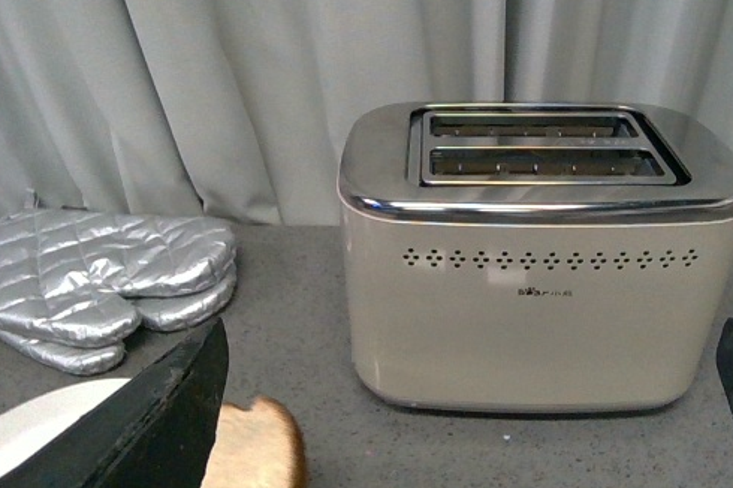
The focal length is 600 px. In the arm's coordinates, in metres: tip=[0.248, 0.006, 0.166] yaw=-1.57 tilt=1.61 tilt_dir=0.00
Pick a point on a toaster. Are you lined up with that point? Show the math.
Toaster: pixel (539, 283)
Going straight down, the gripper lands: below the picture
Gap right in the picture ≈ 0.062 m
Gap up in the picture ≈ 0.207 m
Picture right, in the arm's axes = (cos(yaw), sin(yaw)) = (cos(-1.57), sin(-1.57)) = (0.001, -1.000)
Picture up, in the arm's axes = (-sin(yaw), cos(yaw)) = (1.000, 0.001)
Move = gap right × picture right + gap up × picture up = 0.062 × (0.001, -1.000) + 0.207 × (1.000, 0.001) = (0.207, -0.062) m
Goal = tip + move = (0.248, 0.006) + (0.207, -0.062) = (0.455, -0.056) m
Length of the move = √(0.207² + (-0.062)²) = 0.216 m
Lined up (within 0.02 m)? 0.216 ≥ 0.02, so no
